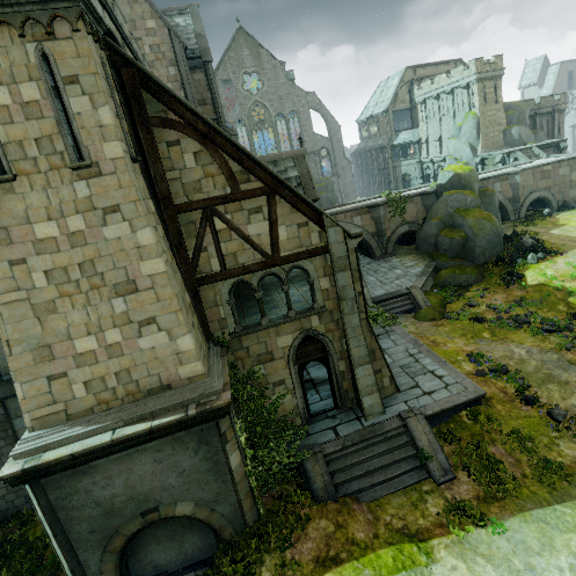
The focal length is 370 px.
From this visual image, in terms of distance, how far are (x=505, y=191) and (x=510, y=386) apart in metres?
25.3

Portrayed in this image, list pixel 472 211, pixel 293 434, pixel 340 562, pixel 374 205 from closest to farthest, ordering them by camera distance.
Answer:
pixel 340 562 → pixel 293 434 → pixel 472 211 → pixel 374 205

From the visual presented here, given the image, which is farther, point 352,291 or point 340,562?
point 352,291

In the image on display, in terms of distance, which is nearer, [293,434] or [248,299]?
[293,434]

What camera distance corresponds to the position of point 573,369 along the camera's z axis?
15473 millimetres

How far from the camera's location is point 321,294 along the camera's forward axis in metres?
13.3

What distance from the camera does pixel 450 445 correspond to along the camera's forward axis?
1311cm

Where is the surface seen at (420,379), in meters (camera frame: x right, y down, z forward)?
(5.53, 3.74, 15.40)

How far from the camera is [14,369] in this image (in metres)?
9.51

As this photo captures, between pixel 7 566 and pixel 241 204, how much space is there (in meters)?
13.0

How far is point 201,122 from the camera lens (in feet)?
35.7

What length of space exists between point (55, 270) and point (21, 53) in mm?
4740

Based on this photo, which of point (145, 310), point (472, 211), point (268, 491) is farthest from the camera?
point (472, 211)

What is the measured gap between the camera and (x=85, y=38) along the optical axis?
8.07 meters

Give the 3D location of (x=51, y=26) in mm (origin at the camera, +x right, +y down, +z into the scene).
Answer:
(-5055, -5653, 7898)

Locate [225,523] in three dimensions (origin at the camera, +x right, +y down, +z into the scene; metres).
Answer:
(-1.72, 6.62, 11.33)

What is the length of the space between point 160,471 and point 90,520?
2.05 metres

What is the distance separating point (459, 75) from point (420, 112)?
10.6m

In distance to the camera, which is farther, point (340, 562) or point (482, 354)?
point (482, 354)

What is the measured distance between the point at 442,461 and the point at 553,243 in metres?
22.0

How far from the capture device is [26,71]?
8057 millimetres

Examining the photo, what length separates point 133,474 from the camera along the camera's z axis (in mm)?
10334

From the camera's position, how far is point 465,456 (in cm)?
1283
